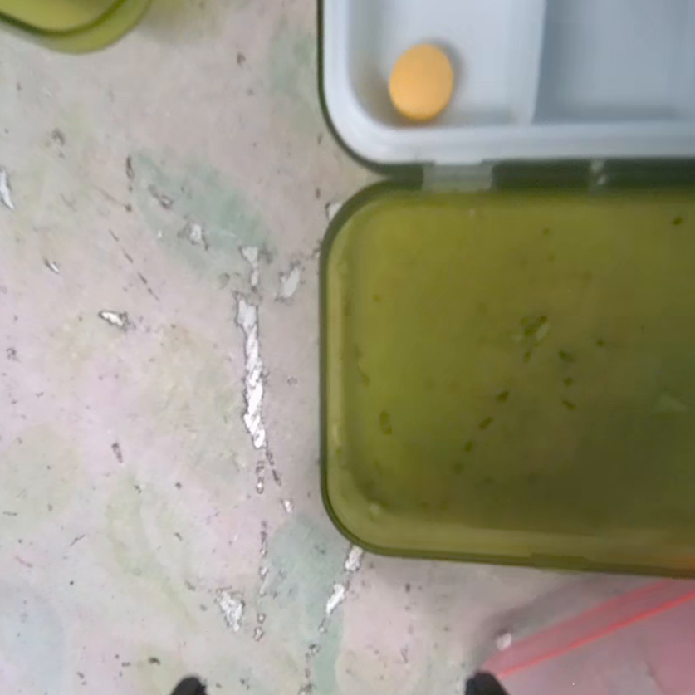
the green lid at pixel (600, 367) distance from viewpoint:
11.5 cm
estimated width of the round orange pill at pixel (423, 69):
1.2 cm
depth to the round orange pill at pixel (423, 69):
10.3 cm
